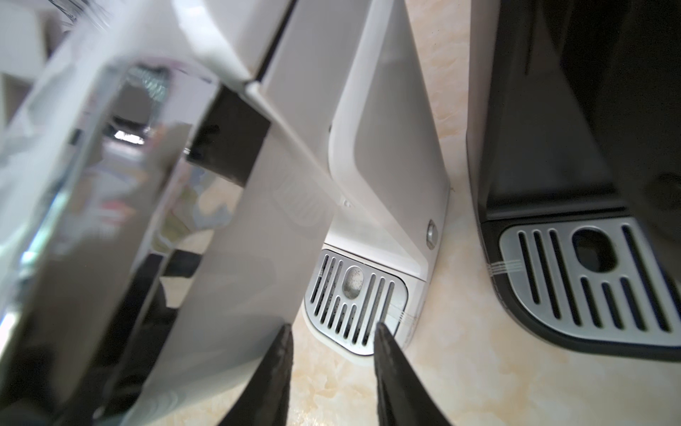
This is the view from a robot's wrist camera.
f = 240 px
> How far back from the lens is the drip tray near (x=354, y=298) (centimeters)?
22 cm
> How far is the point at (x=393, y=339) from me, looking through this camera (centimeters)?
8 cm
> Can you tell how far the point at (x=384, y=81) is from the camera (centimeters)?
9 cm
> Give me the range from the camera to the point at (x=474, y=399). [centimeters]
18 cm
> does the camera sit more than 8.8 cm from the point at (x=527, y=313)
yep
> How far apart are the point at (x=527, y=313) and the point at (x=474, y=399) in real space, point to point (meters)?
0.07 m
